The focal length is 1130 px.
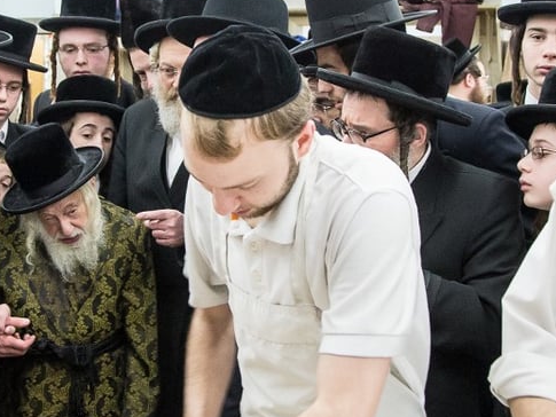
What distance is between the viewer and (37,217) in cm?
284

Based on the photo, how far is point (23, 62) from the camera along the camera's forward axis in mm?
3946

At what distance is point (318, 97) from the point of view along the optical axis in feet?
10.1

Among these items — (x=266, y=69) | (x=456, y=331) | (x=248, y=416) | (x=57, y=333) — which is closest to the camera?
(x=266, y=69)

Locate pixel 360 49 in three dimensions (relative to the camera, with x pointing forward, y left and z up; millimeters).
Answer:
(2544, -183, 352)

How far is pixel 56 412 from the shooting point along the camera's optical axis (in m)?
2.77

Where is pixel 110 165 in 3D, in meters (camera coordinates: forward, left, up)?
(3.37, 0.50, 0.13)

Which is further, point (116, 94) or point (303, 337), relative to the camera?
point (116, 94)

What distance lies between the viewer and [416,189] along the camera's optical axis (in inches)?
98.1

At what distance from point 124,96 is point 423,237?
2.10 meters

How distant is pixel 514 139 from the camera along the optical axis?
2.93 meters

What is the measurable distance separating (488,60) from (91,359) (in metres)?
6.92

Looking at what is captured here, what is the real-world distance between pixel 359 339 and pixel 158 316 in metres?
1.49

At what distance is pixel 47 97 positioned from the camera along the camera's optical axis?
4.84 meters

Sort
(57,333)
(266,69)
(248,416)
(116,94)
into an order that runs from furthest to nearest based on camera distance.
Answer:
(116,94) → (57,333) → (248,416) → (266,69)

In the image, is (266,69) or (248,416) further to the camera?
(248,416)

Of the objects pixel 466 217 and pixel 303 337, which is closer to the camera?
pixel 303 337

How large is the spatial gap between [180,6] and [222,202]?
82.4 inches

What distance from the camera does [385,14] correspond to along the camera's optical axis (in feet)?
10.2

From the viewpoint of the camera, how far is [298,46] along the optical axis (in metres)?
3.50

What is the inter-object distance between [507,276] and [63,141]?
3.74 ft

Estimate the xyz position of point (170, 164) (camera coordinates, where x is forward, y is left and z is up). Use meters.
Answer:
(3.14, 0.30, 0.12)

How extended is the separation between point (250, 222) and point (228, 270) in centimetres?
16
